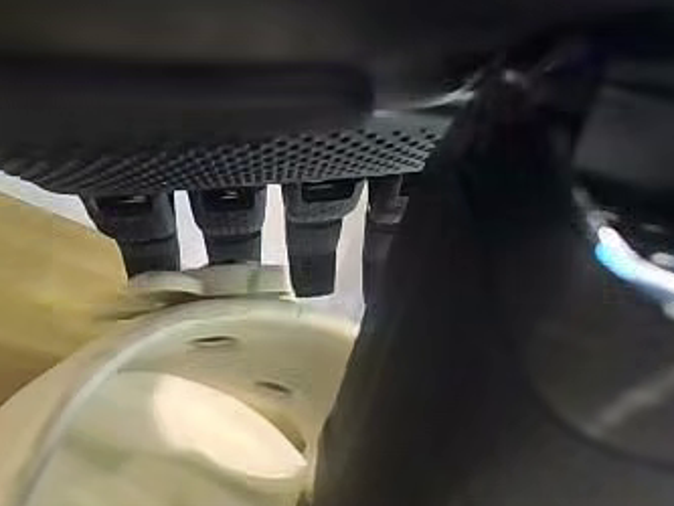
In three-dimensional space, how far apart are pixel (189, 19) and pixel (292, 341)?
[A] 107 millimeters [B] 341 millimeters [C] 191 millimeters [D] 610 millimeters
A
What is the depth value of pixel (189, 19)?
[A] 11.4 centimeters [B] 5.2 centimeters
B
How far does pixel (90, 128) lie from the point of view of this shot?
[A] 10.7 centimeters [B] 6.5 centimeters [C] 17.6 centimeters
B
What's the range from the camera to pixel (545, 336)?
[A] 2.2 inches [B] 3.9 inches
A
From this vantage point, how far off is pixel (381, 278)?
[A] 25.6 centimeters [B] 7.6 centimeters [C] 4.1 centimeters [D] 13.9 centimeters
B
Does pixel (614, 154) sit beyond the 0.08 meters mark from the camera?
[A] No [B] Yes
A
